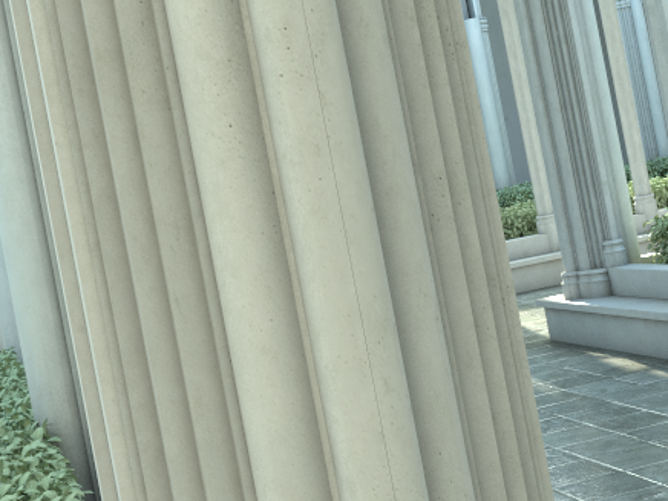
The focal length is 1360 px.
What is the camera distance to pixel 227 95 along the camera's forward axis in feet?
6.41

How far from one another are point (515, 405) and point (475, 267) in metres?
0.24

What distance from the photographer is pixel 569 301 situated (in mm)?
11465

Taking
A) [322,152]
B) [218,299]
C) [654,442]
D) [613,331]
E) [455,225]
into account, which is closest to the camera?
[322,152]

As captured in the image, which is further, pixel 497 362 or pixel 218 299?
pixel 497 362

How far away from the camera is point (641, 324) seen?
10.3m

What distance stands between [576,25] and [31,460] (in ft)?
24.5

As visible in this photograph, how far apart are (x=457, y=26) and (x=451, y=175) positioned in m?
0.26

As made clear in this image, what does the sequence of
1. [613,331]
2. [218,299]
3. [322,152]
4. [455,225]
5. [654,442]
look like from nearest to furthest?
[322,152]
[218,299]
[455,225]
[654,442]
[613,331]

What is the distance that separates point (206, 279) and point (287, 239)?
0.47 feet

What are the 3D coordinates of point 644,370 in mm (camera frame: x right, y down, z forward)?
(2156, 828, 9778)

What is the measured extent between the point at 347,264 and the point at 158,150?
0.35m

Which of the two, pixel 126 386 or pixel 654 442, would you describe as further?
pixel 654 442

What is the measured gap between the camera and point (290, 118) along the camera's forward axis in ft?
6.24

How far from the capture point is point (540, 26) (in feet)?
37.2

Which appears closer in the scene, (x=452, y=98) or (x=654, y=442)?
(x=452, y=98)

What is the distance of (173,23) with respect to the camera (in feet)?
6.48

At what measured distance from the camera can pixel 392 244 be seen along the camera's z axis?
2.02m

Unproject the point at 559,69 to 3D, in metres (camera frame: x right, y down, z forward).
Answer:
(1.85, -1.49, 11.32)

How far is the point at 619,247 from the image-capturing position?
1128cm

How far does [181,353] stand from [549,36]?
9686 millimetres

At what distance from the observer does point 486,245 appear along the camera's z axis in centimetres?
225

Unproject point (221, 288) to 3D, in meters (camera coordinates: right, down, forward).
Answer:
(-0.17, 0.06, 2.00)
